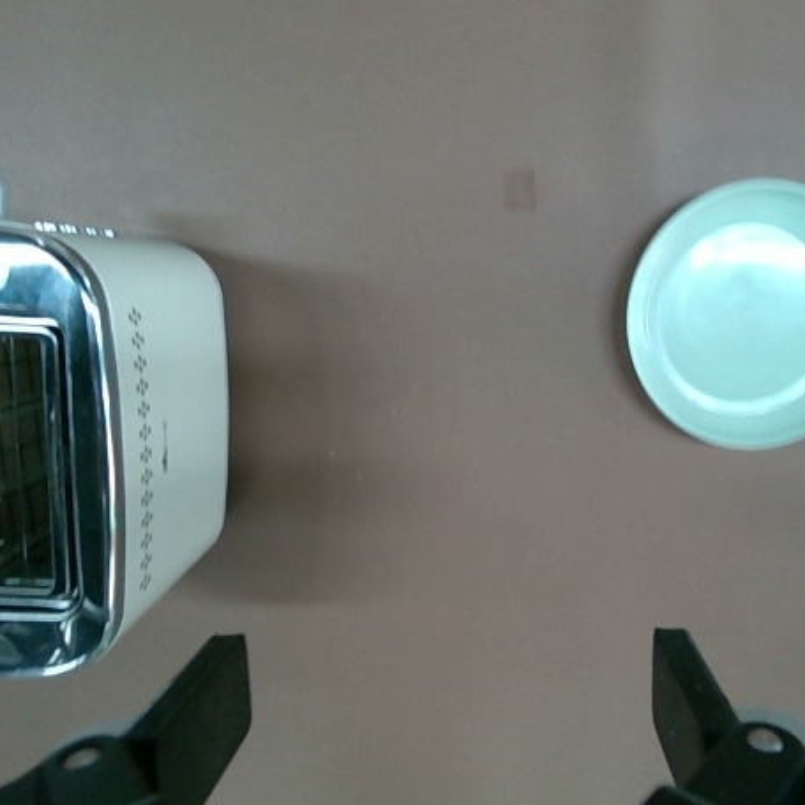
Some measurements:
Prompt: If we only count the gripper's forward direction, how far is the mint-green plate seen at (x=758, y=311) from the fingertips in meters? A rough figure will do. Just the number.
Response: 0.37

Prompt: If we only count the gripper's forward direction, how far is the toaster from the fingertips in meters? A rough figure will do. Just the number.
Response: 0.19

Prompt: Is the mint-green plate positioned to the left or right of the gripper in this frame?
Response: right

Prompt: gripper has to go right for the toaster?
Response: Nope.

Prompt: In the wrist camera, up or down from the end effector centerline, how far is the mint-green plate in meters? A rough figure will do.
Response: up 0.09

